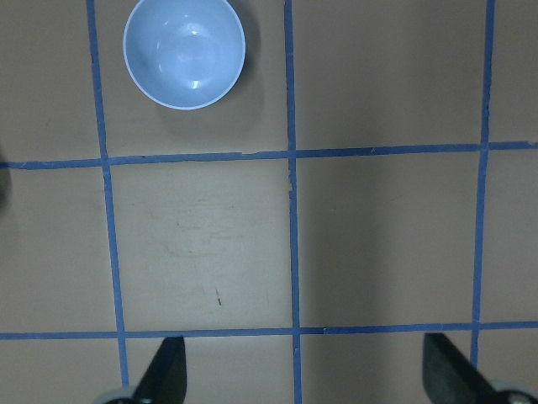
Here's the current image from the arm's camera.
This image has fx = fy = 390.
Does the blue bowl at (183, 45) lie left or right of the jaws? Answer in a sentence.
Relative to the gripper, the blue bowl is on the left.

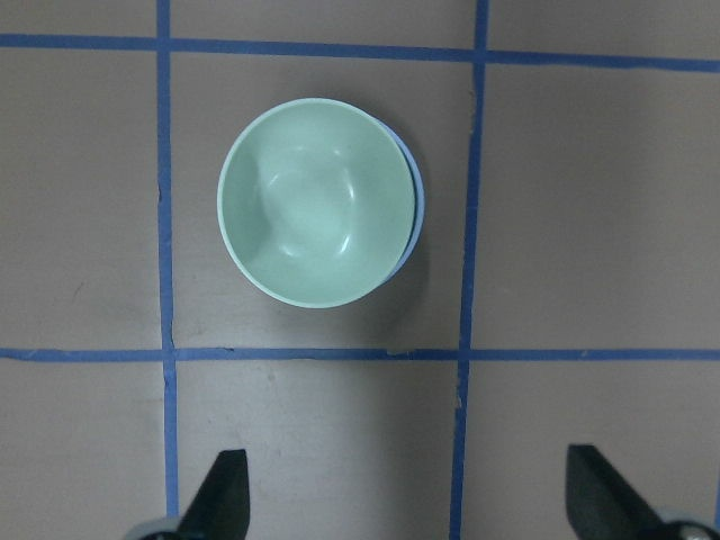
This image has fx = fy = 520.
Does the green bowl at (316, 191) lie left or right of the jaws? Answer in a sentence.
Relative to the gripper, the green bowl is on the left.

